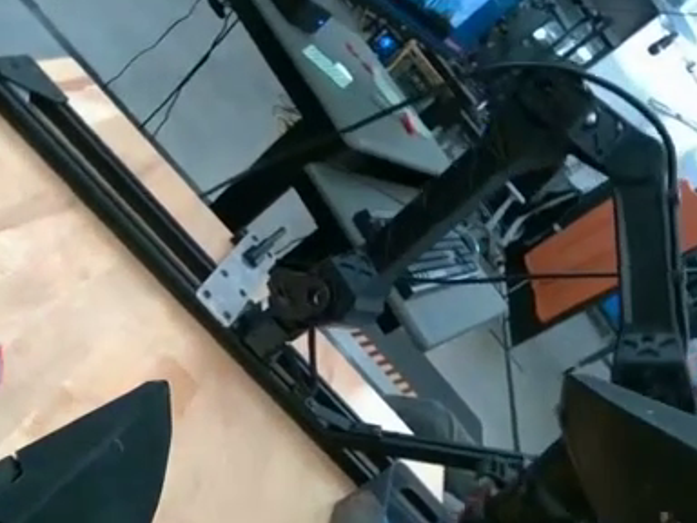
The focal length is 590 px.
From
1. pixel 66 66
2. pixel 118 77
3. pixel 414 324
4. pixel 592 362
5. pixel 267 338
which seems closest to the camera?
pixel 267 338

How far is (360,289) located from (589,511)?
263 millimetres

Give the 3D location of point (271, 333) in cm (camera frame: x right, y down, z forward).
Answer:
(-8.2, 7.5, 61.0)

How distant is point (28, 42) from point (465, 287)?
1894 millimetres

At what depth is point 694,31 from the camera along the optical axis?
4.472 metres

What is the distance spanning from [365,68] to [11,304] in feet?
3.141

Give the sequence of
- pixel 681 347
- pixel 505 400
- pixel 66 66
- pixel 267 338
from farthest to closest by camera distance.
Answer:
pixel 505 400
pixel 66 66
pixel 267 338
pixel 681 347

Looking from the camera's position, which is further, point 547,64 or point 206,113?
point 206,113

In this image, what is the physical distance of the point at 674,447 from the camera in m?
0.079

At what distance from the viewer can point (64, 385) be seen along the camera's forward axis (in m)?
0.430

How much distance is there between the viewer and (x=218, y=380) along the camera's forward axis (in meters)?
0.572

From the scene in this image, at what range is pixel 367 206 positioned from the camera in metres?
1.002

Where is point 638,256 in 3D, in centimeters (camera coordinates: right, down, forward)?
(21.3, -0.3, 44.8)

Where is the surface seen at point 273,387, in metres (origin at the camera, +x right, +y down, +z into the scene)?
(-0.082, 0.136, 0.622)

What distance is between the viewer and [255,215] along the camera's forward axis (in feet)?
3.363

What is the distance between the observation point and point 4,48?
199.4 centimetres

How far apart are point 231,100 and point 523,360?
9.538ft

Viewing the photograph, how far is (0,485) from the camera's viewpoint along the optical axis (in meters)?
0.063

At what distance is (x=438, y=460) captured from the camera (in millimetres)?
632

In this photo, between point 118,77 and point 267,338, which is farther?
point 118,77

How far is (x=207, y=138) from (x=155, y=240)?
228.9cm

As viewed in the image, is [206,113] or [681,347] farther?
[206,113]

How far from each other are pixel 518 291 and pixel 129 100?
12.815ft
